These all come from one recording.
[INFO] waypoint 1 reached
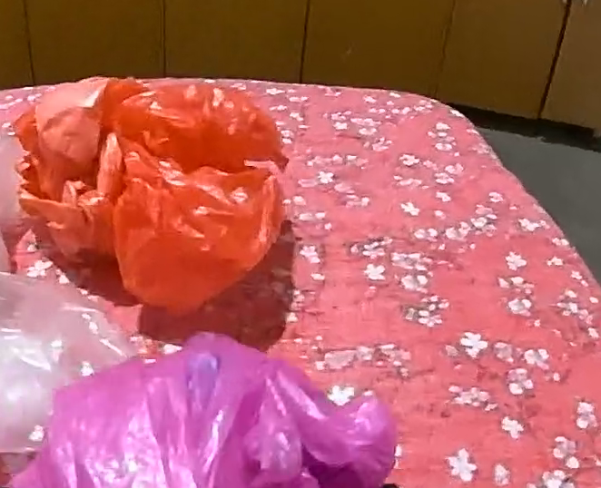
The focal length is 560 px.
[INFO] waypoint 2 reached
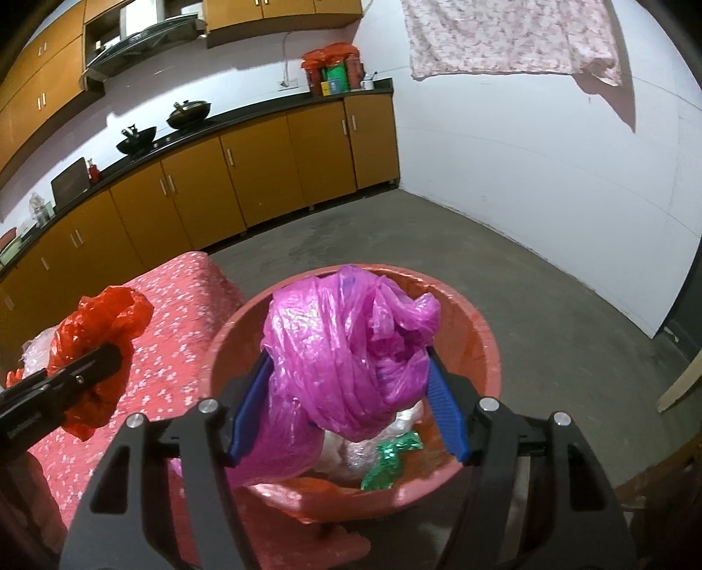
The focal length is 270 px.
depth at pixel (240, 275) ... 51.4 in
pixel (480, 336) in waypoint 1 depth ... 7.9 in
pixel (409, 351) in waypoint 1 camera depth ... 7.5 in
